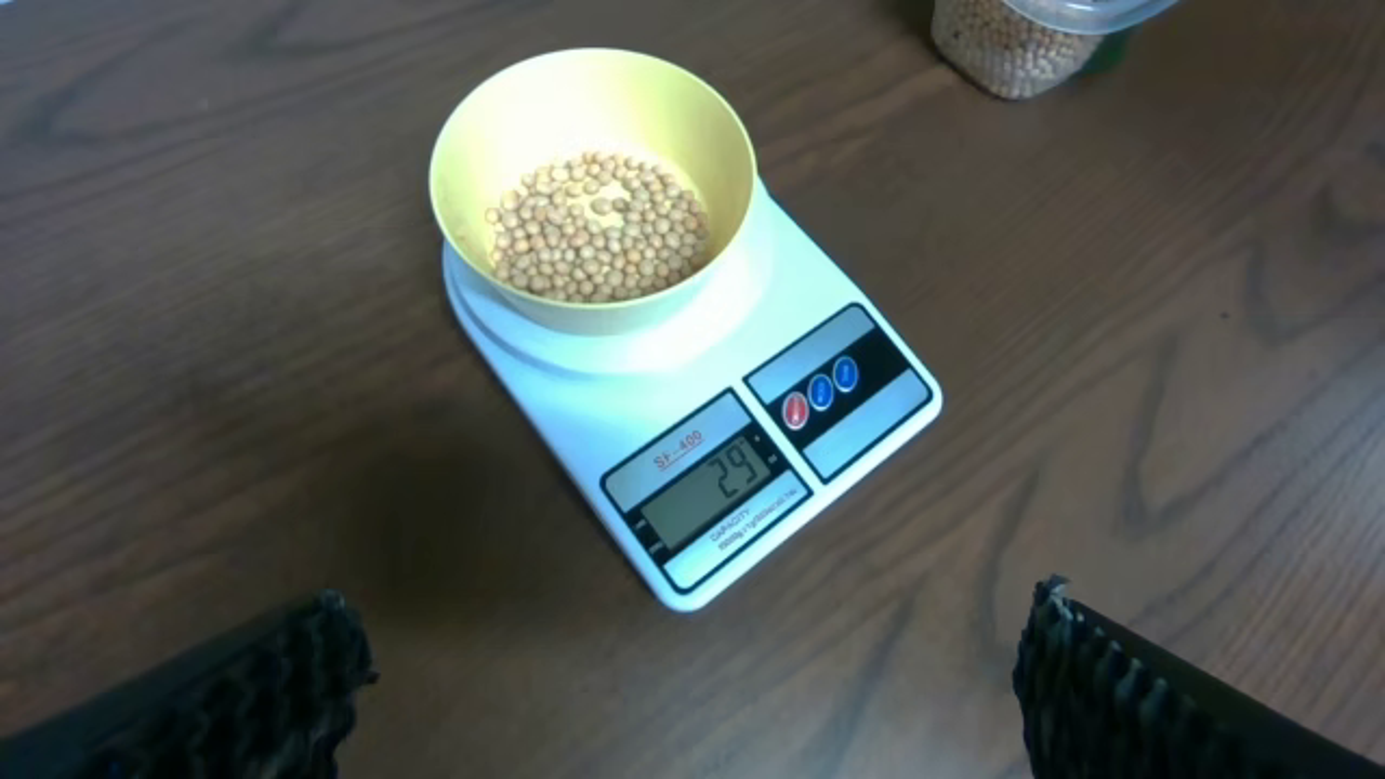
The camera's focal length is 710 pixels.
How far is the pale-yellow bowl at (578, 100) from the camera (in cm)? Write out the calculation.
Physical span ≈ 11.6 cm
Edge pixels: (477, 269), (719, 95)
Apparent span = √((719 − 477)² + (269 − 95)²) = 298 px
Distance from the camera = focal length × physical span ÷ apparent span = 710 × 11.6 ÷ 298 = 27.6 cm
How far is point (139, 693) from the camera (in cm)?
6.5
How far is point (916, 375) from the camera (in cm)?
30.7
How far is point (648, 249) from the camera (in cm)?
28.4
